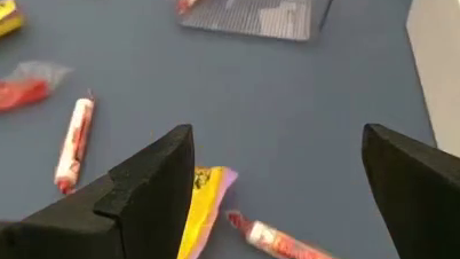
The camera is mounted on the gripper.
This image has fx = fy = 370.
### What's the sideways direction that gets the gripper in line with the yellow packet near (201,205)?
Left.

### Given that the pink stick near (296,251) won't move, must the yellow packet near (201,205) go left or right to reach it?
Right.

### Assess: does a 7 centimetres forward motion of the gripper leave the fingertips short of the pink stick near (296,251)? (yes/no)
No.

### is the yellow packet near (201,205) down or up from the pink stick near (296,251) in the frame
Up.

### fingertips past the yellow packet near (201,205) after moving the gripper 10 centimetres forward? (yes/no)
Yes.

